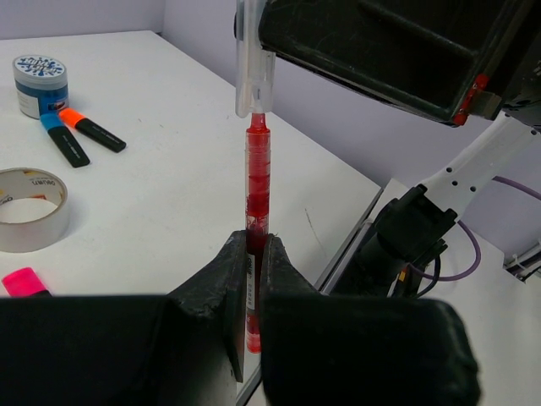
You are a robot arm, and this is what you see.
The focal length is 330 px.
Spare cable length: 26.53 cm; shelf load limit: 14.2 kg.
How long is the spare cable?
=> 26.53 cm
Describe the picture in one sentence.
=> A black gripper holds a red pen upright near another robot arm, with highlighters, a roll of tape and a small jar on a white surface.
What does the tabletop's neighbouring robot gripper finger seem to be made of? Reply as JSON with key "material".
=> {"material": "black plastic or rubber"}
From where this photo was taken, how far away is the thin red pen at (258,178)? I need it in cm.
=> approximately 12.6 centimeters
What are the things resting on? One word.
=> Table
